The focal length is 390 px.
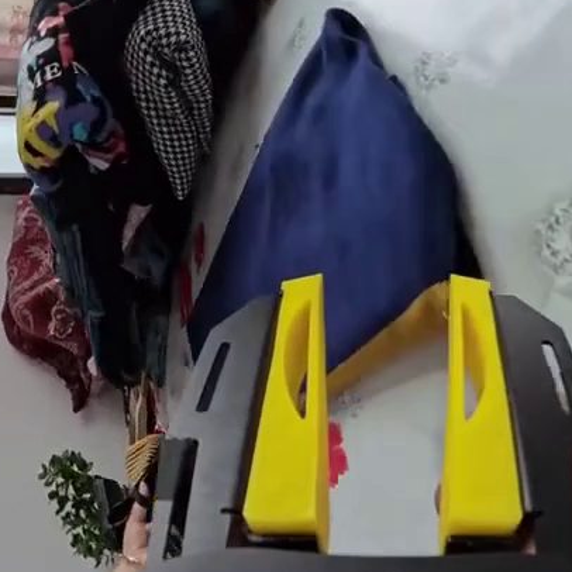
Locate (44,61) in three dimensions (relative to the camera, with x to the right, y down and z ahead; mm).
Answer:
(-339, -295, 442)

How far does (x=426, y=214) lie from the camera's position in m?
0.200

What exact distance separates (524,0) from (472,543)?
0.785ft

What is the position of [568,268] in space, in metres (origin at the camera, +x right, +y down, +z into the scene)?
(0.121, -0.008, 0.141)

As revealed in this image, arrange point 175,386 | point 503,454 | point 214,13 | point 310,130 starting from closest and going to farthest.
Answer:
point 503,454 → point 310,130 → point 214,13 → point 175,386

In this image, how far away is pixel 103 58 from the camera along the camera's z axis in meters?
0.478

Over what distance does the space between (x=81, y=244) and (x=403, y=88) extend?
28.44 inches

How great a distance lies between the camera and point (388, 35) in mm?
253

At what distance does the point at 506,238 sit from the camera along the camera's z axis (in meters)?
0.172

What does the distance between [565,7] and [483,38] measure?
0.052 metres

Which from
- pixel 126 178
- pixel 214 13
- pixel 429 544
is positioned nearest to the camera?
pixel 429 544

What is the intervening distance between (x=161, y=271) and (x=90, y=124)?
391 millimetres

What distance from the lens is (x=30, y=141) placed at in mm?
445

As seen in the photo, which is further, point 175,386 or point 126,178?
point 175,386

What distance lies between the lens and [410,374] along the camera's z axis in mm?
225

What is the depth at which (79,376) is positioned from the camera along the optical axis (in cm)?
180.8

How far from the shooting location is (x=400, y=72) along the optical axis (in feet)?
0.790

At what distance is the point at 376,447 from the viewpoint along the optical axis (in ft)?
0.819

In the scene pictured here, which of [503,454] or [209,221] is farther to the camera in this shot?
[209,221]

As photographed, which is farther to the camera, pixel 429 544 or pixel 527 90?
pixel 429 544

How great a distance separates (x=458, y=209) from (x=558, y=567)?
190 millimetres

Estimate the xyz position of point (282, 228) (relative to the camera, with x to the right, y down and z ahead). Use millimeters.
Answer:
(-4, -51, 356)

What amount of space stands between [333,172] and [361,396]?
0.164 metres
